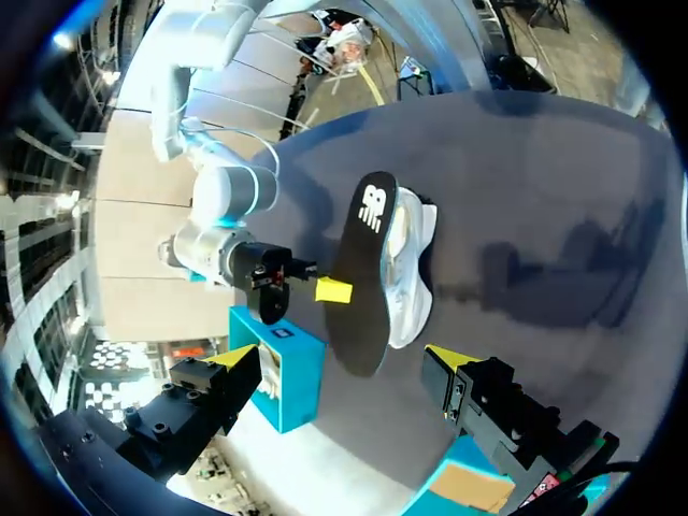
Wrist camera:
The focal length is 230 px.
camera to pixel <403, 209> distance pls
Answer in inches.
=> 13.7 in
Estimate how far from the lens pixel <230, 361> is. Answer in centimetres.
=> 8.5 cm
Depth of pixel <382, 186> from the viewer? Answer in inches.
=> 10.1 in
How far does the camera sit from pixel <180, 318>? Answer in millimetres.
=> 2039 mm
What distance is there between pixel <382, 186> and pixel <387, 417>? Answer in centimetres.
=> 49.7 cm
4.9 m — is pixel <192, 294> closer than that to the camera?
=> yep
